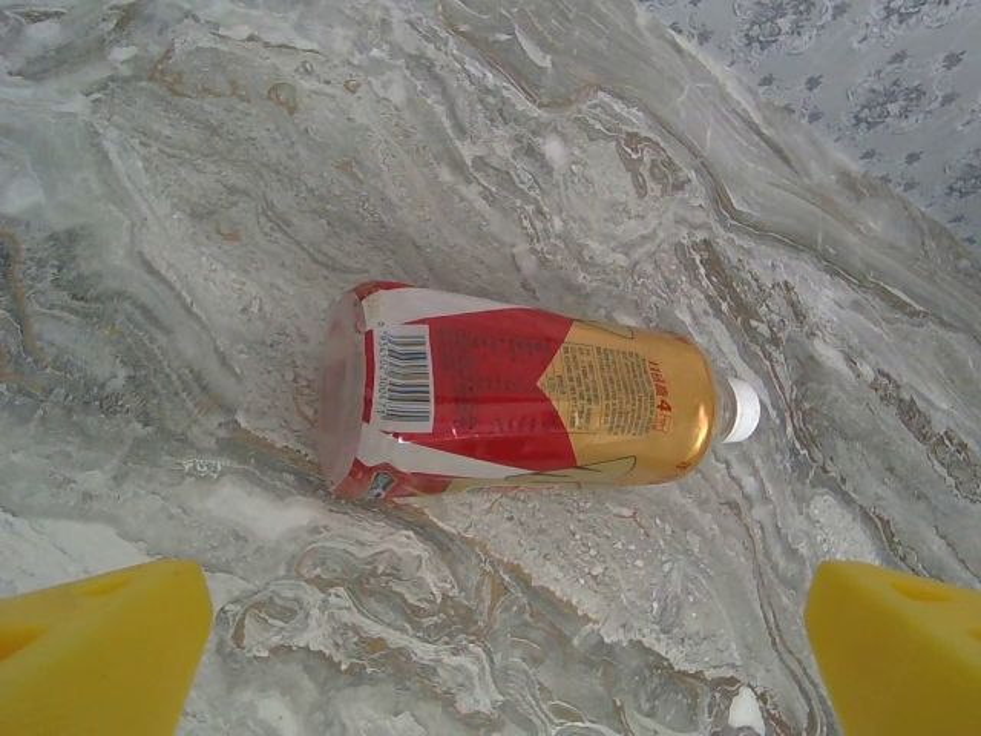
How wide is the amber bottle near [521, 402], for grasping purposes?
60mm
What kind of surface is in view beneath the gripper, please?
A grey, marble-patterned surface
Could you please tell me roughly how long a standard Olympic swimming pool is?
50 metres
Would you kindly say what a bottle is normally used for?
Holding liquids, such as drinks
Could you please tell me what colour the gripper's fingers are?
The gripper's fingers are yellow.
